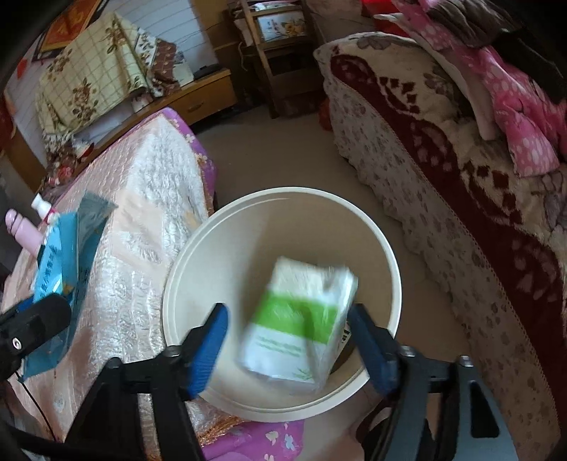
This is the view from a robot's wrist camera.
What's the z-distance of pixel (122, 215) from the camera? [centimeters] 22.6 cm
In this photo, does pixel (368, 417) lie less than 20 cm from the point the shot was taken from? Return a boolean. False
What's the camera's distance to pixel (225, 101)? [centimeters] 112.6 cm
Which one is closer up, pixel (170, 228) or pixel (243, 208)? Pixel (243, 208)
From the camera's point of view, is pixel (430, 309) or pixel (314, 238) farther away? Pixel (430, 309)
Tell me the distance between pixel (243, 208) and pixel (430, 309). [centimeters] 51.6 cm
